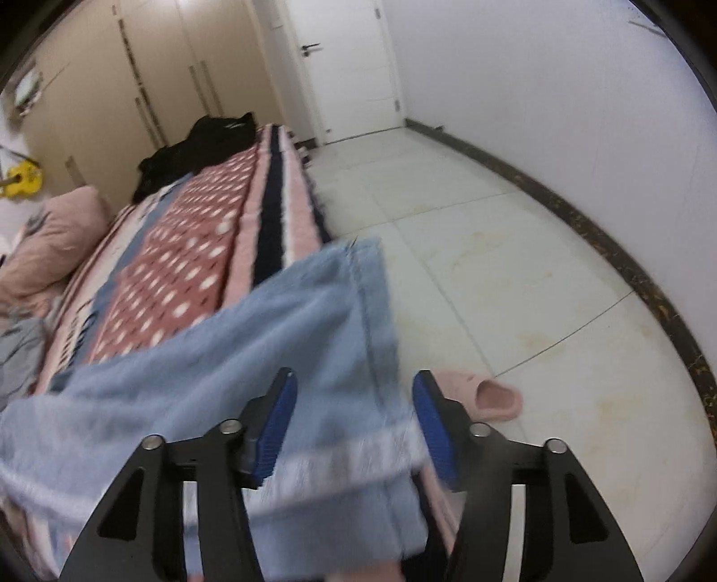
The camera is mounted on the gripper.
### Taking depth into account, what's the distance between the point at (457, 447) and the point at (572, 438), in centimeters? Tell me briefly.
The 3D distance between the point at (457, 447) and the point at (572, 438) comes to 73.0 centimeters.

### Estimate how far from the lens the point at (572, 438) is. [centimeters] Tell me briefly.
The point at (572, 438) appears at a camera distance of 47.4 centimeters.

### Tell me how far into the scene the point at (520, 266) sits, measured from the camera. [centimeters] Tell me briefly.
The estimated depth of the point at (520, 266) from the camera is 87.4 centimeters.

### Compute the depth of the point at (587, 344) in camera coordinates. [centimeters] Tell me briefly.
From where the picture was taken, the point at (587, 344) is about 61.6 centimeters away.

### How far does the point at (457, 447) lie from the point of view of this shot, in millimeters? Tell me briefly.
In this image, the depth of the point at (457, 447) is roughly 68 millimeters.

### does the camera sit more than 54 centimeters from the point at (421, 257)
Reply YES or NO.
YES.

